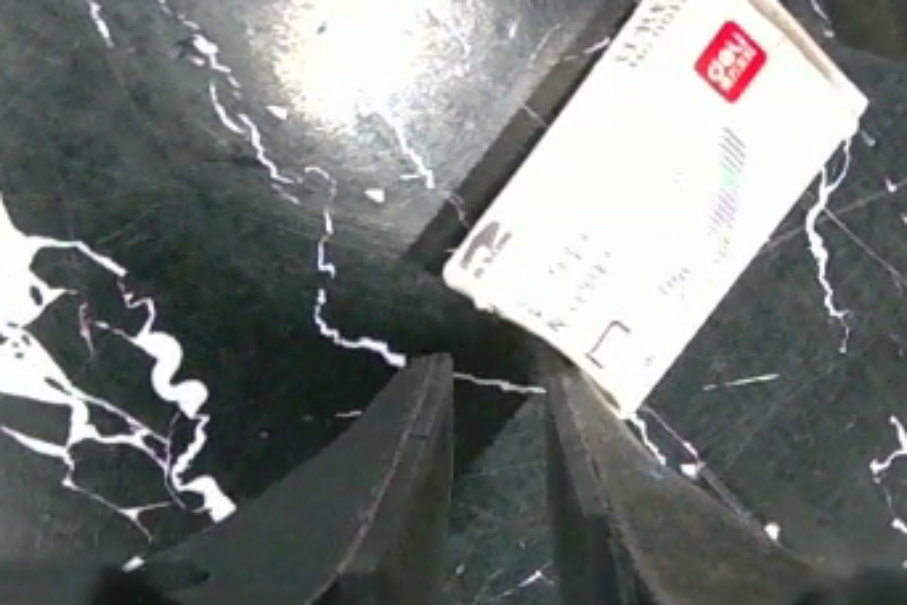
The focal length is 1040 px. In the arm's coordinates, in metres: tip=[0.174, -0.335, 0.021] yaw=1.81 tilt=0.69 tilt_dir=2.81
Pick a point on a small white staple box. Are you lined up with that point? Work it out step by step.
Small white staple box: pixel (714, 107)
Where the gripper would land if it went straight down: (479, 372)
Error right in the image: about 0.024 m
Error up in the image: about 0.040 m
Image right, in the arm's axes = (cos(yaw), sin(yaw)) = (cos(1.81), sin(1.81)) = (-0.237, 0.972)
Image up, in the arm's axes = (-sin(yaw), cos(yaw)) = (-0.972, -0.237)
Move = error right * image right + error up * image up = 0.024 * (-0.237, 0.972) + 0.040 * (-0.972, -0.237) = (-0.045, 0.014) m
Goal = tip + move = (0.174, -0.335) + (-0.045, 0.014) = (0.129, -0.321) m
Length of the move = sqrt((-0.045)^2 + 0.014^2) = 0.047 m
Lined up (within 0.02 m)? 0.047 >= 0.02, so no
